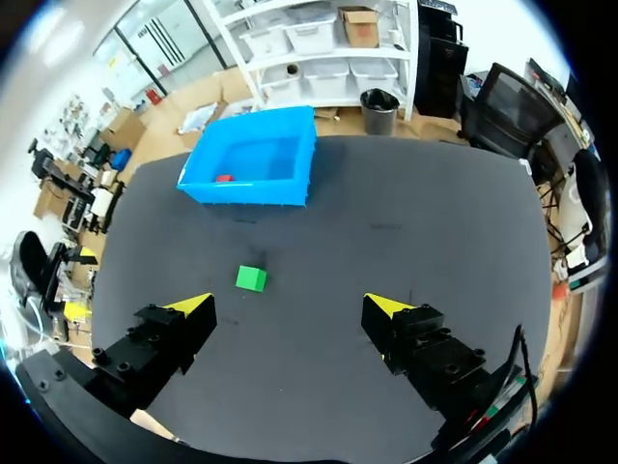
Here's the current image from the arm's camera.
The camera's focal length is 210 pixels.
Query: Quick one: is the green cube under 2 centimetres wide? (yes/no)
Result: No.
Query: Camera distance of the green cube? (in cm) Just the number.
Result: 25.8
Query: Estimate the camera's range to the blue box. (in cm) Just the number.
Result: 30.0
